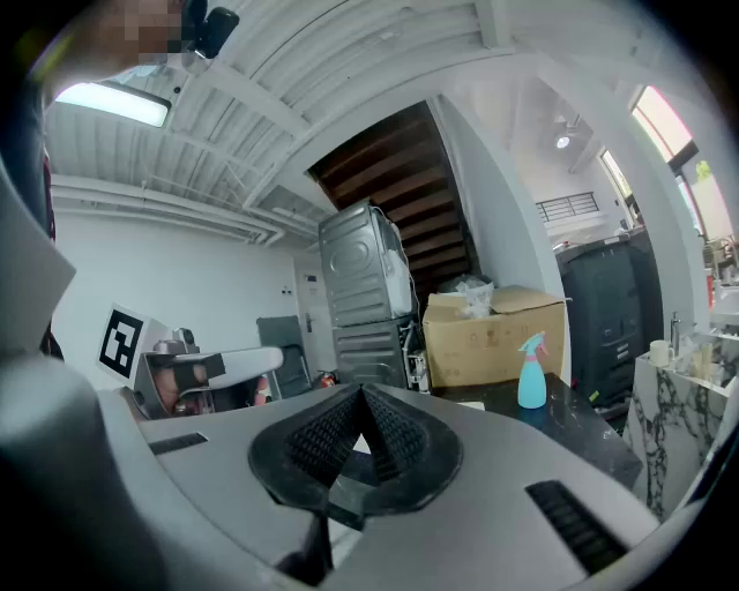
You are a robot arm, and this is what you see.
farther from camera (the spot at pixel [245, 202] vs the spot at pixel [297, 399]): spot at pixel [245, 202]
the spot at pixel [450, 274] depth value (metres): 2.4
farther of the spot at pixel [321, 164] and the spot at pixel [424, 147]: spot at pixel [321, 164]
